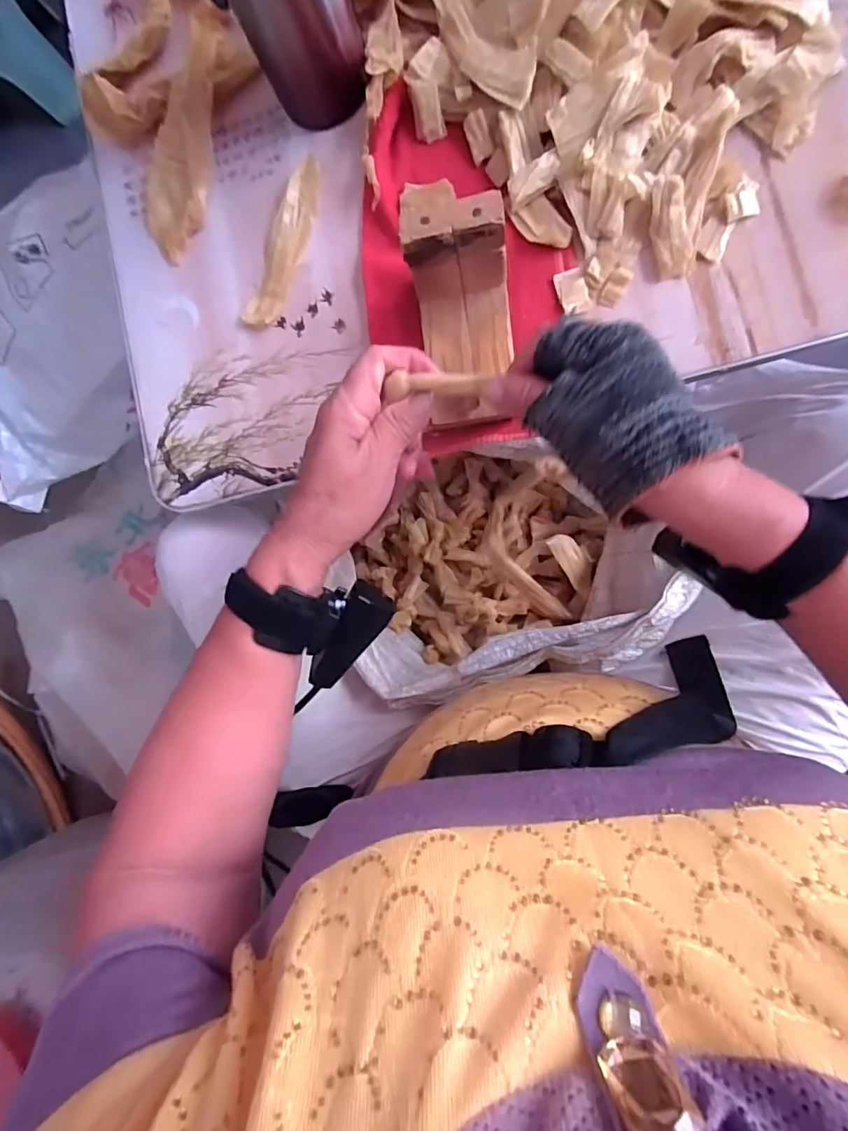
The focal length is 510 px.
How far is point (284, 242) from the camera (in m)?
0.382
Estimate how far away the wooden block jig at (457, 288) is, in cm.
31.6
